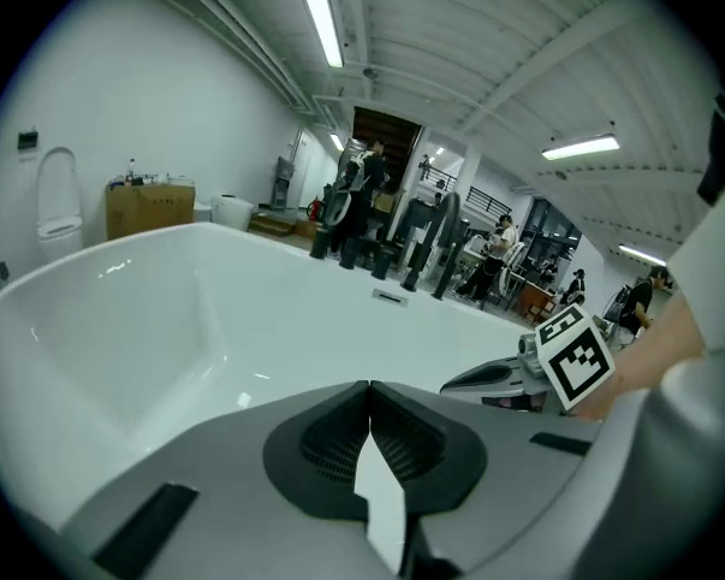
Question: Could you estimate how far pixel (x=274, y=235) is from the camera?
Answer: Approximately 292.4 cm

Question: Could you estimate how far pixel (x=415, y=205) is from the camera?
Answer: Approximately 321.4 cm

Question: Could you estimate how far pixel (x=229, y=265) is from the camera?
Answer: Approximately 52.5 cm

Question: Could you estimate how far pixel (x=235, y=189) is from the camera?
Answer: Approximately 252.8 cm

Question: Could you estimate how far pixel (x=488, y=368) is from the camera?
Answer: Approximately 19.4 cm

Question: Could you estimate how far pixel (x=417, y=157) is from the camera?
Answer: Approximately 306.0 cm

